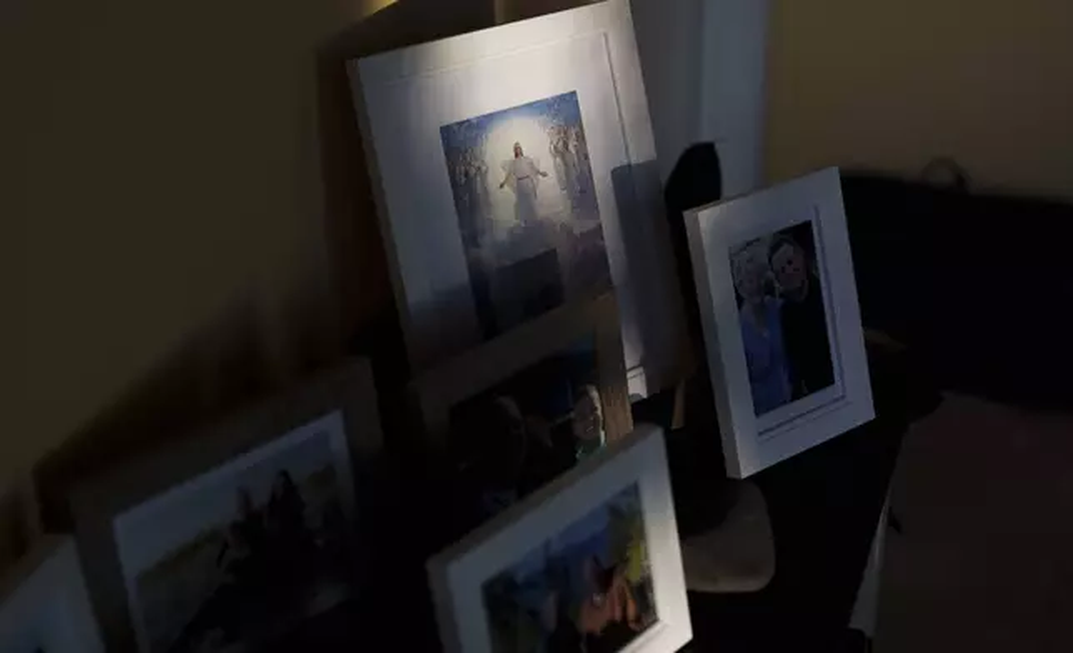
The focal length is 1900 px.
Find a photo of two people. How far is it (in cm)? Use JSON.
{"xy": [782, 317], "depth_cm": 159.9}
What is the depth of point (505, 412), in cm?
139.7
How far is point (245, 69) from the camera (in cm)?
133.5
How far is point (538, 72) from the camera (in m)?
1.516
